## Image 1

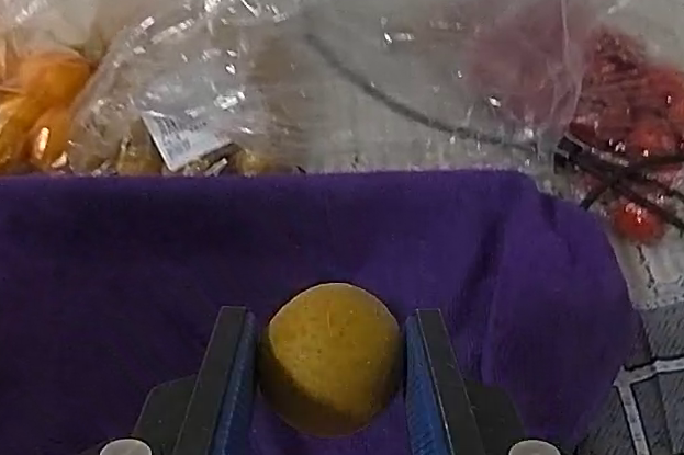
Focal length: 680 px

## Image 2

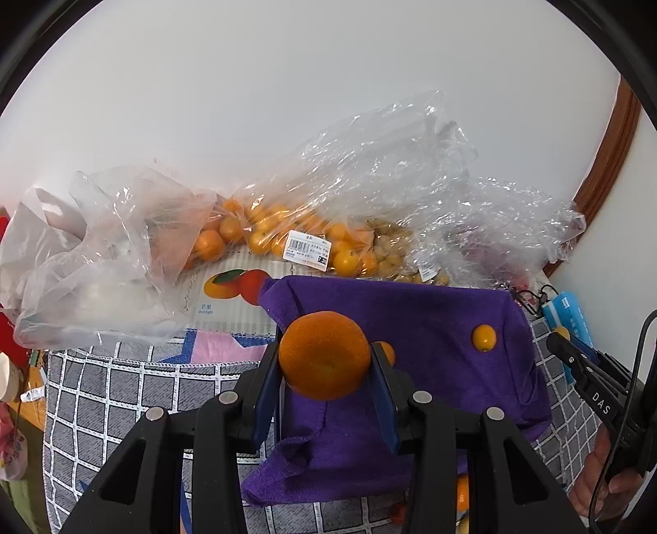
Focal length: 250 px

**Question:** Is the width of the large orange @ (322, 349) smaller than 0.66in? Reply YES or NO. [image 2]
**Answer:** NO.

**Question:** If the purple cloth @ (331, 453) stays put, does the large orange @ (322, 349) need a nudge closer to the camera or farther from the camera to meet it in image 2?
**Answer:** Farther.

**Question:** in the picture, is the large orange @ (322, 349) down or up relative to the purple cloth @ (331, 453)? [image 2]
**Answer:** Up.

